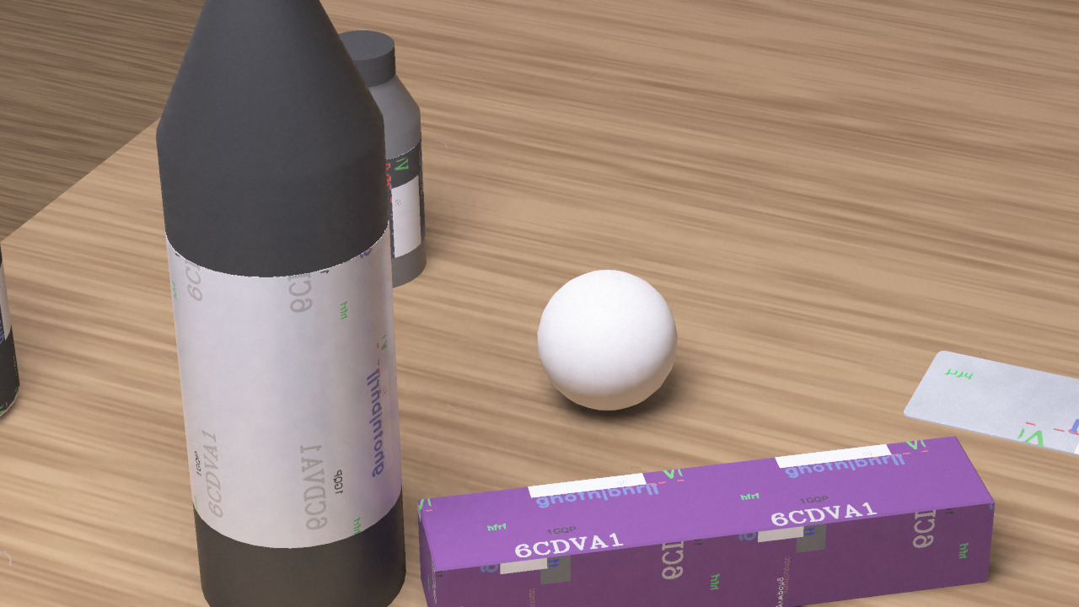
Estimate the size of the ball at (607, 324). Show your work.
True span ≈ 5.6 cm
Edge pixels: (607, 270), (607, 410)
Apparent span = 410 - 270 = 140 px
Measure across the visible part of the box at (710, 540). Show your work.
True span ≈ 20.8 cm
Edge pixels: (421, 575), (993, 507)
Apparent span = √((993 - 421)² + (575 - 507)²) = 576 px
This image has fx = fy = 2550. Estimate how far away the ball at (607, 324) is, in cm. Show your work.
Distance from the camera = focal length · true span / apparent span = 2550 · 5.6 / 140 = 102.0 cm
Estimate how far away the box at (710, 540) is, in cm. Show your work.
Distance from the camera = focal length · true span / apparent span = 2550 · 20.8 / 576 = 92.1 cm
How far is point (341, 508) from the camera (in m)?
0.891
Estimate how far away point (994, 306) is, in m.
1.105
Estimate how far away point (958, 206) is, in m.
1.181
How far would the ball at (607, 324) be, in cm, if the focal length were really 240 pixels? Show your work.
Distance from the camera = focal length · true span / apparent span = 240 · 5.6 / 140 = 9.6 cm
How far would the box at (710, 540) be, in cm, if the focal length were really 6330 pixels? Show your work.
Distance from the camera = focal length · true span / apparent span = 6330 · 20.8 / 576 = 228.6 cm
